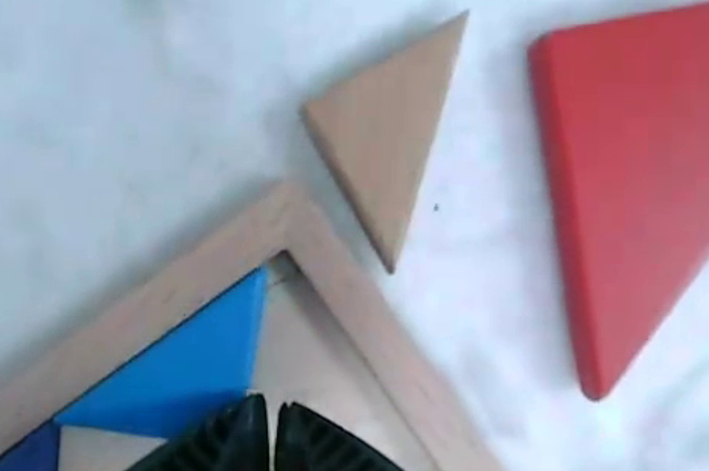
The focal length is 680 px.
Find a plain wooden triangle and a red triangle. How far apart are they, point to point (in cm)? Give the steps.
Plain wooden triangle: at (388, 122), depth ~ 11.9 cm
Red triangle: at (648, 164), depth ~ 12.4 cm
Gap across the image ~ 4.8 cm
Depth gap = 12.4 - 11.9 = 0.5 cm
Total distance = sqrt(gap across the image**2 + depth gap**2) = sqrt(4.8**2 + 0.5**2) = 4.8 cm
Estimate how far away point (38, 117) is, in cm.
12.0
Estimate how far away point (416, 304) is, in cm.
13.0
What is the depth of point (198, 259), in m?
0.122
